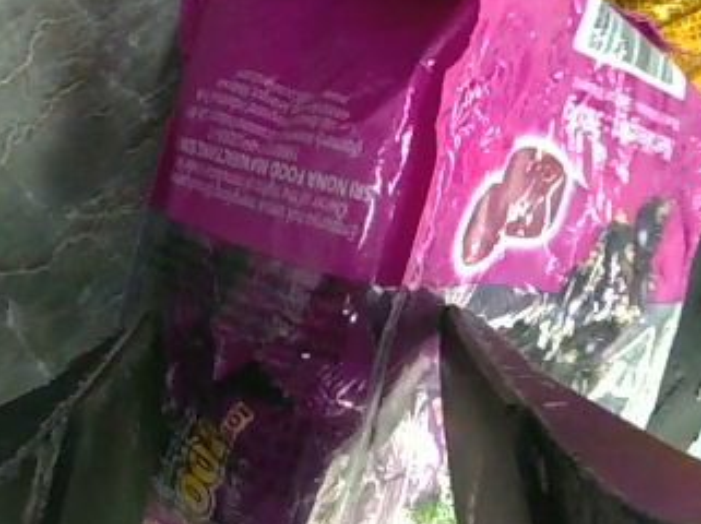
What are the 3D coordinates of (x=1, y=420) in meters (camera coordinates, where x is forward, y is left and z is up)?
(0.096, 0.040, -0.018)

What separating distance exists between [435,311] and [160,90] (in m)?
0.07

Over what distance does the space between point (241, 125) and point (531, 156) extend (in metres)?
0.05

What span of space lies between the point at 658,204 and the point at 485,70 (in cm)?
8.0

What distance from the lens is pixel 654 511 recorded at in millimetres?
67

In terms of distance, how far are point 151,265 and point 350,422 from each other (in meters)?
0.04

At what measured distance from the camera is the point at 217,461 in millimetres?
132

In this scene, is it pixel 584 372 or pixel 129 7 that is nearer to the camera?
pixel 129 7

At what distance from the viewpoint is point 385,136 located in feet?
0.40

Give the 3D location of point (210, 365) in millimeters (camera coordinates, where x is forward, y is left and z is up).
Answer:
(134, 22, -16)

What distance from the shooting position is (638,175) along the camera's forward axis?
0.18m

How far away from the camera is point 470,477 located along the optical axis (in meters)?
0.13

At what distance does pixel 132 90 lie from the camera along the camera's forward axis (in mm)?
152

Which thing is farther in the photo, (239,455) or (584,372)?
(584,372)

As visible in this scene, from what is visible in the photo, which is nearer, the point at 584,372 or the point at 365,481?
the point at 365,481

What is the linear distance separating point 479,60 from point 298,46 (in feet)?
0.09

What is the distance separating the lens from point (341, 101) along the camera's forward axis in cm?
12.4

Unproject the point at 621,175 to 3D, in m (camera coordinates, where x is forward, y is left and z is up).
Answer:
(0.176, -0.055, 0.018)

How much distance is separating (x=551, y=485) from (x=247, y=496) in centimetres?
5.6

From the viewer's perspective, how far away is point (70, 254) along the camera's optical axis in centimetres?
14.9

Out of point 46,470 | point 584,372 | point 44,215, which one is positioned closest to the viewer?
point 46,470

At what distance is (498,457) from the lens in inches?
4.28

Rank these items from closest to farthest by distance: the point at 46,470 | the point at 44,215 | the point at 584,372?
the point at 46,470, the point at 44,215, the point at 584,372
